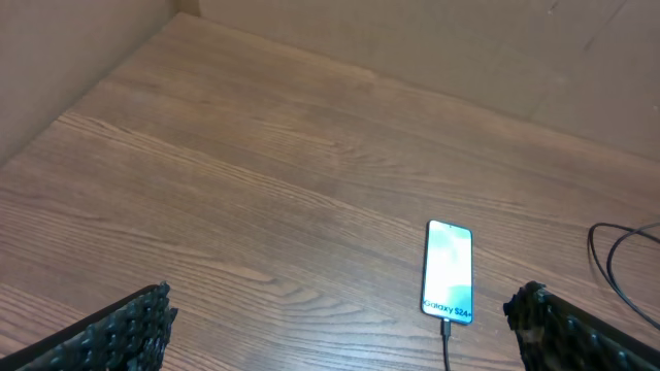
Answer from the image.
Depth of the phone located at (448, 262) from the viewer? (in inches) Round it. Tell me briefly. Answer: I'd say 21 inches.
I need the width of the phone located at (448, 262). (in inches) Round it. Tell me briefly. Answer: Maybe 3 inches.
